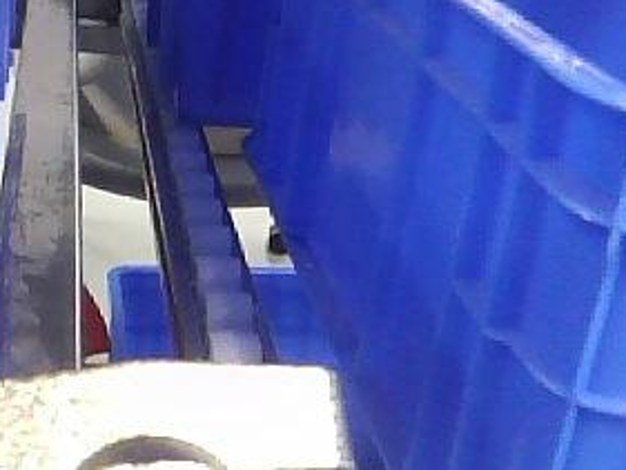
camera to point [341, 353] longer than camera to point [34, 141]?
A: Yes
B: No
B: No

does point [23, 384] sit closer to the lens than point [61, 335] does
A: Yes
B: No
A: Yes

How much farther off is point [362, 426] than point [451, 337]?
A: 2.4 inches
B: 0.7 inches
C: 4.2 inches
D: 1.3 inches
C: 4.2 inches

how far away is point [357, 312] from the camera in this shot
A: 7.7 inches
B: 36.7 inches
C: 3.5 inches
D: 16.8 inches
D: 16.8 inches

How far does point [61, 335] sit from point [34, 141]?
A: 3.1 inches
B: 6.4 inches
B: 6.4 inches

